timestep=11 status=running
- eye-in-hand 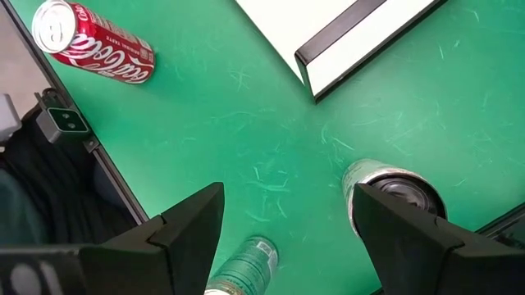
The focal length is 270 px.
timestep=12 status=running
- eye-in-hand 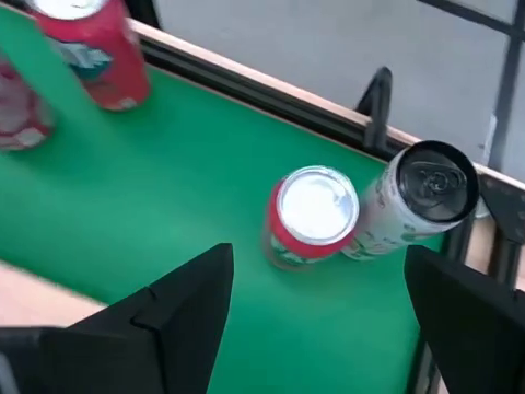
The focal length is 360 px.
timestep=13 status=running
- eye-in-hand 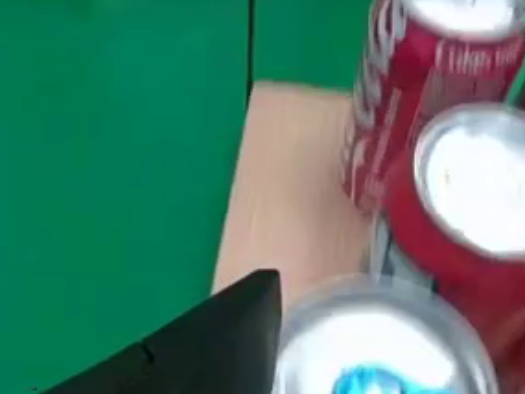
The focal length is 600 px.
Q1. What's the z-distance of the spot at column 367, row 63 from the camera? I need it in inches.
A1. 9.5 in

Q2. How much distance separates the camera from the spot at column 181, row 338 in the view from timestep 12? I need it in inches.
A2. 2.7 in

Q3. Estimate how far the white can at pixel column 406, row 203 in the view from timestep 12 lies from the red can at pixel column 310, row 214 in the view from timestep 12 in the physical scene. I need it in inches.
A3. 2.4 in

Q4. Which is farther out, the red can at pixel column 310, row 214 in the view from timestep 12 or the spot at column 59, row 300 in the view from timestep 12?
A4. the spot at column 59, row 300 in the view from timestep 12

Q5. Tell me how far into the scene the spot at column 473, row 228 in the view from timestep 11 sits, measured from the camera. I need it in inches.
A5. 11.7 in

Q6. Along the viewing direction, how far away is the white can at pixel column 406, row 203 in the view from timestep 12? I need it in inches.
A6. 8.2 in

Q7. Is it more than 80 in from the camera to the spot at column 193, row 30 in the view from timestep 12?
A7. no

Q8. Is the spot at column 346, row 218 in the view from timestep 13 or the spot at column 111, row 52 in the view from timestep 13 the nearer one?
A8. the spot at column 346, row 218 in the view from timestep 13

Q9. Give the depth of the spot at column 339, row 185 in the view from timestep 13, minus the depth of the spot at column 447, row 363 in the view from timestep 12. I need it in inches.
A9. 9.2 in

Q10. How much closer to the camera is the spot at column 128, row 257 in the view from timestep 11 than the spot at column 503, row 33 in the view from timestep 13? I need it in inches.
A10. 6.4 in

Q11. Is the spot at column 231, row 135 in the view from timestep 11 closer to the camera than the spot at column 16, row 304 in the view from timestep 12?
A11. no

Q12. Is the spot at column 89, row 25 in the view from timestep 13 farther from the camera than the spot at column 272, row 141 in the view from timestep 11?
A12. yes

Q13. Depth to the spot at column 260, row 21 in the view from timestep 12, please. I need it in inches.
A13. 58.2 in

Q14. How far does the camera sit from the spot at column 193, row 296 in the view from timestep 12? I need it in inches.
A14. 2.9 in

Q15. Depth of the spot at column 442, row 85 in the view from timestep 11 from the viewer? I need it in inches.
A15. 11.8 in

